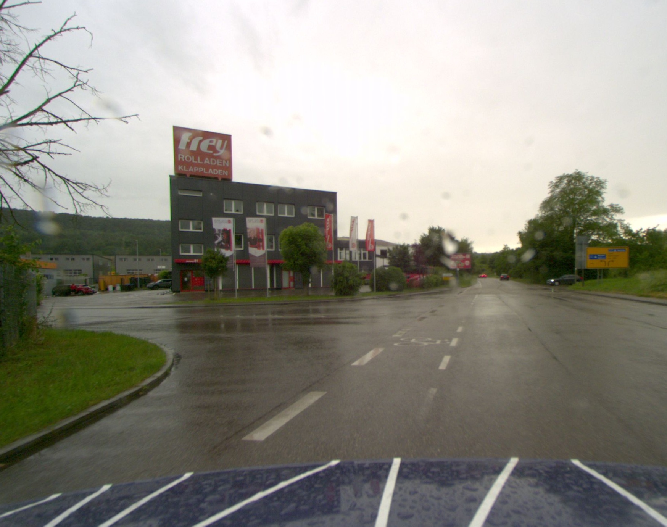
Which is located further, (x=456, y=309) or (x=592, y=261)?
(x=592, y=261)

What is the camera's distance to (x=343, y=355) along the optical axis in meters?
7.88

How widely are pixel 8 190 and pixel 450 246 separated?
2321 inches

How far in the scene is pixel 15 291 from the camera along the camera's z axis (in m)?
10.1

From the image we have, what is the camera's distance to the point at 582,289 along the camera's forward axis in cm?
2851

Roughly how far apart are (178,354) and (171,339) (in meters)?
3.13

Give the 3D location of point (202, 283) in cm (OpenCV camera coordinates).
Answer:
(-1334, 225, 4062)

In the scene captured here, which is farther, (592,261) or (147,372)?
(592,261)

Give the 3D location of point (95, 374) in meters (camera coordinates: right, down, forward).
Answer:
(-4.25, 2.09, 7.28)

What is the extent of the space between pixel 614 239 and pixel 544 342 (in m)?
38.6

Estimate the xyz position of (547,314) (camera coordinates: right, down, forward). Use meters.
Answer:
(8.42, 1.96, 12.17)

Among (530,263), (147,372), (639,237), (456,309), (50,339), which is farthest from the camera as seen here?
(530,263)

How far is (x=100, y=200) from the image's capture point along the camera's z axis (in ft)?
30.6

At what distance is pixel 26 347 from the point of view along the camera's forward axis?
32.6ft

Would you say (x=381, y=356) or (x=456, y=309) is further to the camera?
(x=456, y=309)

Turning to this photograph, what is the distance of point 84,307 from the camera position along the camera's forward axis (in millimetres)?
27939

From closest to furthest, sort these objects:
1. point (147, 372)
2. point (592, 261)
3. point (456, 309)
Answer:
point (147, 372) → point (456, 309) → point (592, 261)

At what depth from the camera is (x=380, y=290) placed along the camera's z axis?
113 feet

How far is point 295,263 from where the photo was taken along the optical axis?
29.6m

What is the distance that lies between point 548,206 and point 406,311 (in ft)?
129

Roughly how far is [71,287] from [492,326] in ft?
182

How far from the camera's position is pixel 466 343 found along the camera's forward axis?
7.92m

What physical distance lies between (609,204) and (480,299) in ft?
116
